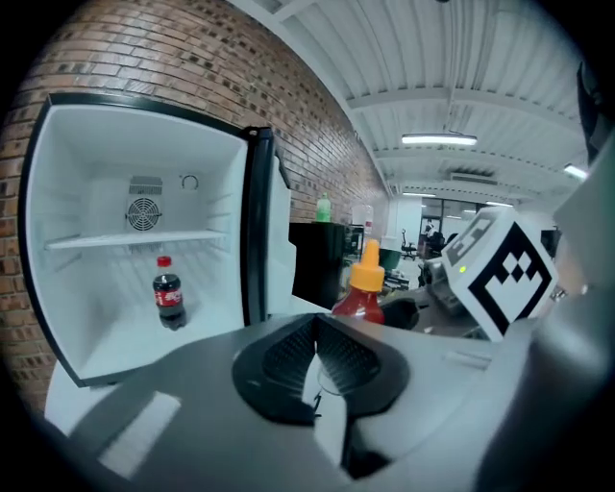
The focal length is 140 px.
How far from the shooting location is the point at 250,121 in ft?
1.915

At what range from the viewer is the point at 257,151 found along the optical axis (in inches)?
9.56

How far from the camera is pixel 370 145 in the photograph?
255.1 cm

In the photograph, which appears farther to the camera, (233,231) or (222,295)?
(222,295)

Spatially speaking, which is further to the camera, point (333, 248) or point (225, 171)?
point (333, 248)

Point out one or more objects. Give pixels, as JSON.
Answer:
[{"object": "cola bottle", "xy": [168, 295]}]

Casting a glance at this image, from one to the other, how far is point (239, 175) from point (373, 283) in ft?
0.963

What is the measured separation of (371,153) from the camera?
2511 millimetres

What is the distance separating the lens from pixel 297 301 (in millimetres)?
535

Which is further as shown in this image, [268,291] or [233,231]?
[268,291]

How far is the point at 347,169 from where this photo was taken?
64.74 inches

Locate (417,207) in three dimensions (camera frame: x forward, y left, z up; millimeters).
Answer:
(4604, -3903, 1351)

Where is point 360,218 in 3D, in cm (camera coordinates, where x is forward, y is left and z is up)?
(161.5, -56.6, 28.8)

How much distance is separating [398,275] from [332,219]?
135.3 cm

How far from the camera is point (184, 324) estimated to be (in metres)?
0.242

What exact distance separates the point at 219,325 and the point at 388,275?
2.183m

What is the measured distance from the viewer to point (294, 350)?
0.081 m

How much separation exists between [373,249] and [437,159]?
4150mm
